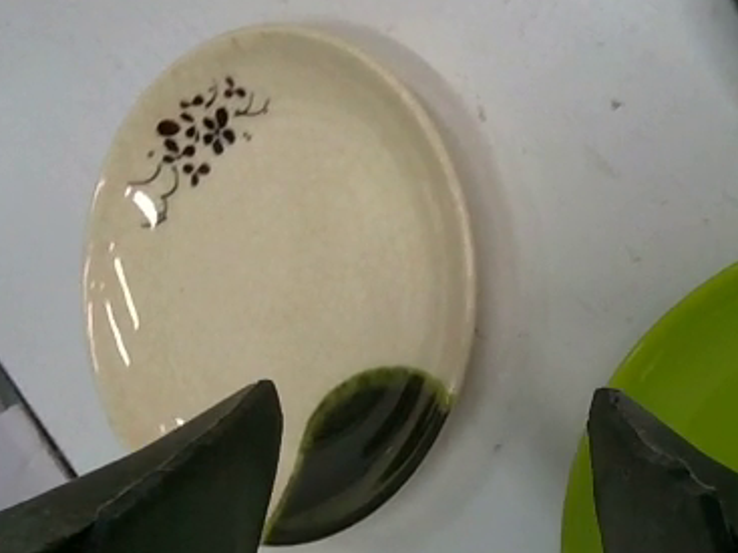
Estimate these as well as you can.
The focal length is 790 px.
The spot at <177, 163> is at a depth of 272 millimeters.
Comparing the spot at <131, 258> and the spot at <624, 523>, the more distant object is the spot at <131, 258>.
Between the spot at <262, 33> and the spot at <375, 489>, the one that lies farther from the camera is the spot at <262, 33>.
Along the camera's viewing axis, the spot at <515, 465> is 202 millimeters out.
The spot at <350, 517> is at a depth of 210 millimeters.
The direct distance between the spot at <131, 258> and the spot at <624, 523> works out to 208 millimeters.
